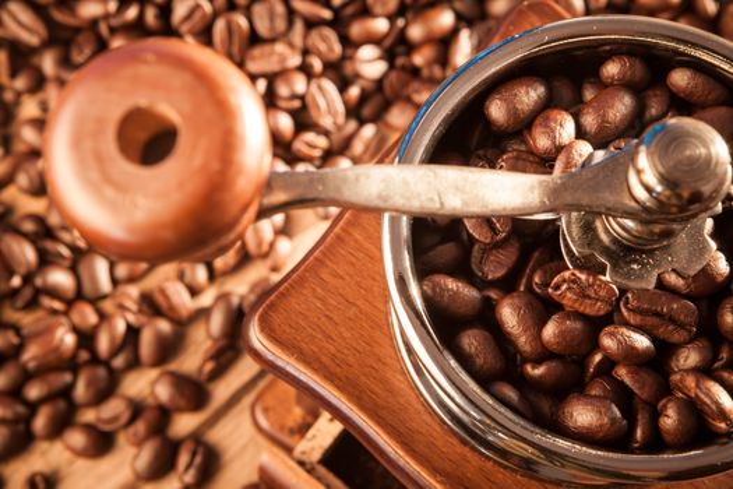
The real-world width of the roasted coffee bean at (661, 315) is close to 0.8 cm.
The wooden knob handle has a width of 2.7 cm.
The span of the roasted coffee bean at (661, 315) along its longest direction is 1.3 cm.
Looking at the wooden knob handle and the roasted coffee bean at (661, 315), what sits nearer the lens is the wooden knob handle.
